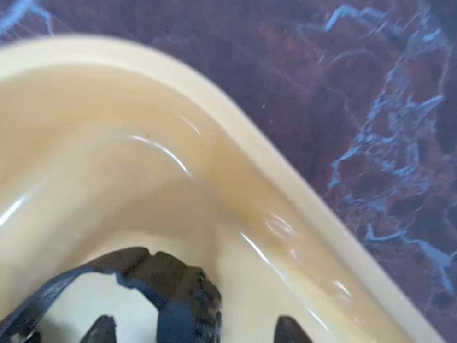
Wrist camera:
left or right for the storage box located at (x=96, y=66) left
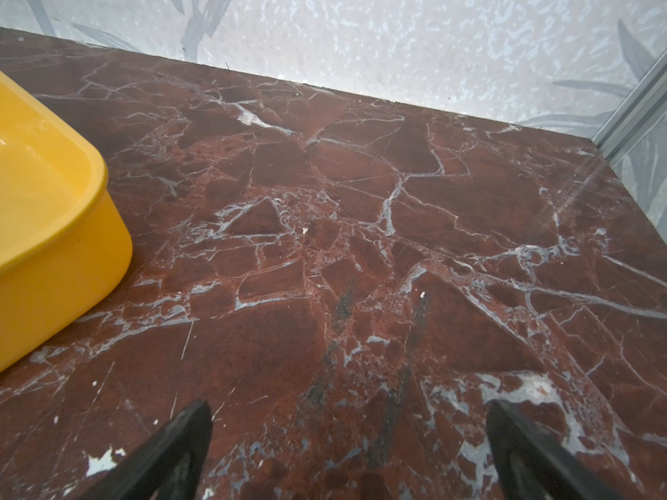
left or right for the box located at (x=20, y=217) left
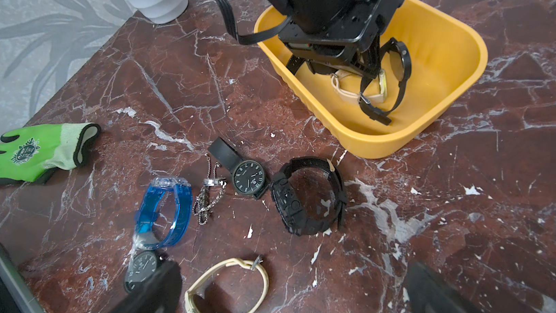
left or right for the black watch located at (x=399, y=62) right
